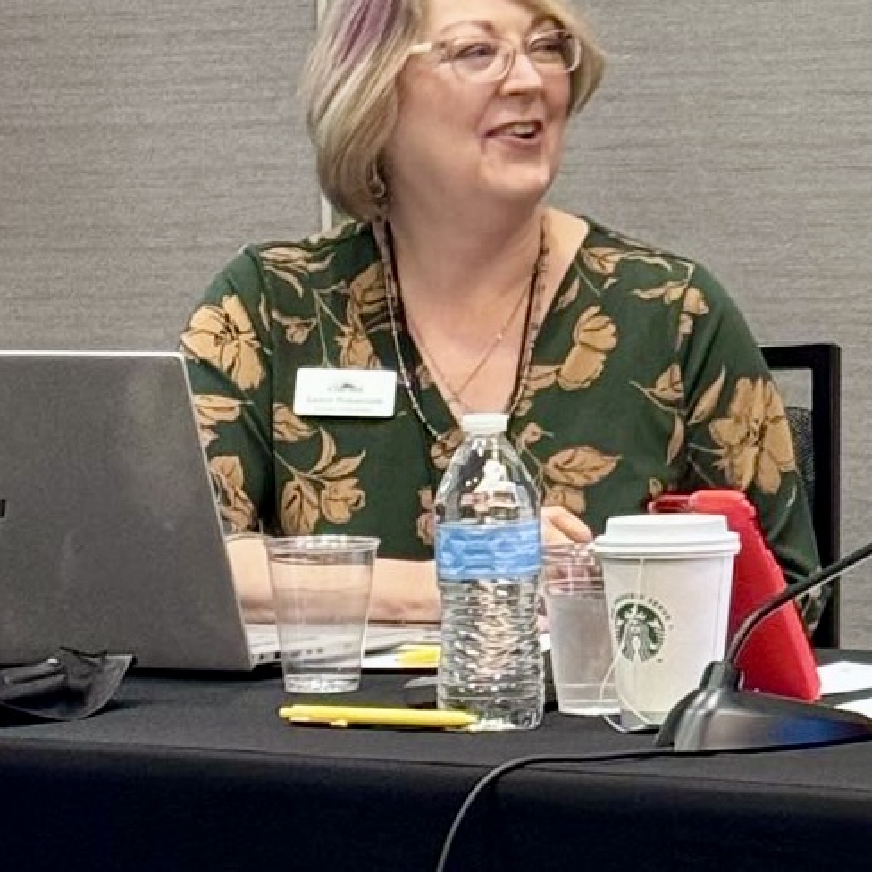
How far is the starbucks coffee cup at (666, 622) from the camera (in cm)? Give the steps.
Opposite edges: (660, 513), (660, 726)
Actual span across the line of sight ≈ 12.7 cm
Apparent span = 726 - 513 = 213 px
Focal length ≈ 4600 px
Depth = focal length · actual span / apparent span = 4600 · 12.7 / 213 = 274.3 cm
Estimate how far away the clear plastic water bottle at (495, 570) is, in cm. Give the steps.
Opposite edges: (487, 412), (491, 730)
Actual span across the line of sight ≈ 19.4 cm
Apparent span = √((491 - 487)² + (730 - 412)²) = 318 px
Depth = focal length · actual span / apparent span = 4600 · 19.4 / 318 = 280.6 cm
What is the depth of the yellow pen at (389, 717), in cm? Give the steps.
Opposite edges: (278, 714), (475, 721)
Actual span across the line of sight ≈ 11.7 cm
Apparent span = √((475 - 278)² + (721 - 714)²) = 197 px
Depth = focal length · actual span / apparent span = 4600 · 11.7 / 197 = 273.2 cm
